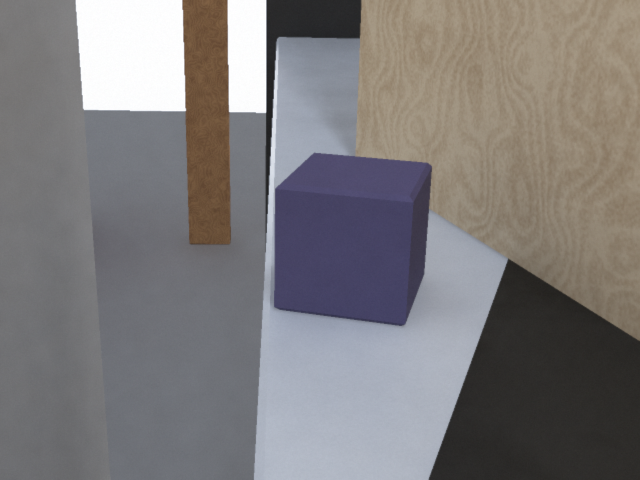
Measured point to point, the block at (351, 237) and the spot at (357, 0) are 0.604 metres apart.
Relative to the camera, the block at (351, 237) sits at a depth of 0.218 metres.
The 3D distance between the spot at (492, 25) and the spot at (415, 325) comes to 0.102 metres.
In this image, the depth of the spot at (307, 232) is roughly 0.221 metres.
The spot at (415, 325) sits 0.225 metres from the camera.
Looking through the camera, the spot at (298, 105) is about 0.494 metres away.
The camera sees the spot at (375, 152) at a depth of 0.355 metres.
